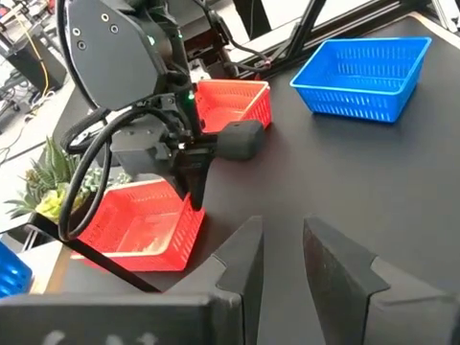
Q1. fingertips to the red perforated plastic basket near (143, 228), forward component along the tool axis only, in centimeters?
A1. 29.1cm

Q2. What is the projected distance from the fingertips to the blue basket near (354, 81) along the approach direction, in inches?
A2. 15.6in

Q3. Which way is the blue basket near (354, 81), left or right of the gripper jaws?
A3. Right

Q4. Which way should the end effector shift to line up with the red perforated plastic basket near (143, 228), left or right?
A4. Left

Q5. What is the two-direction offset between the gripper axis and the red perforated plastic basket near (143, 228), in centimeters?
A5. 17.1cm left; 16.6cm down

